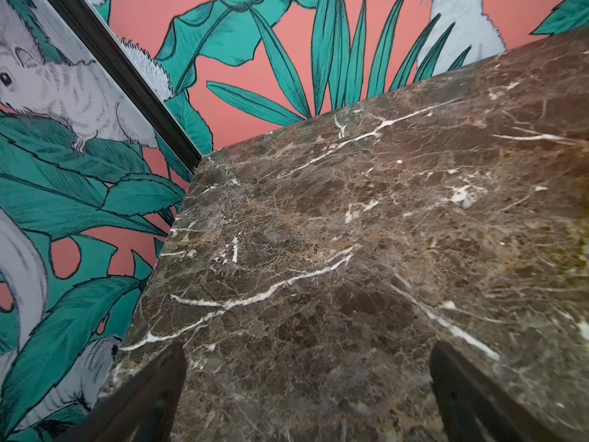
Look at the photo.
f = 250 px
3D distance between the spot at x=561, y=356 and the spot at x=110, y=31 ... 64.8 centimeters
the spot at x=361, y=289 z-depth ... 22.7 centimeters
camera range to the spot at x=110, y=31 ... 41.1 centimeters
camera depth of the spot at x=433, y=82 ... 37.3 centimeters
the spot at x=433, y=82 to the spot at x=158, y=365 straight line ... 46.4 centimeters
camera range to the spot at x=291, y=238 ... 29.7 centimeters
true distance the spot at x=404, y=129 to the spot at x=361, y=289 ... 22.9 centimeters
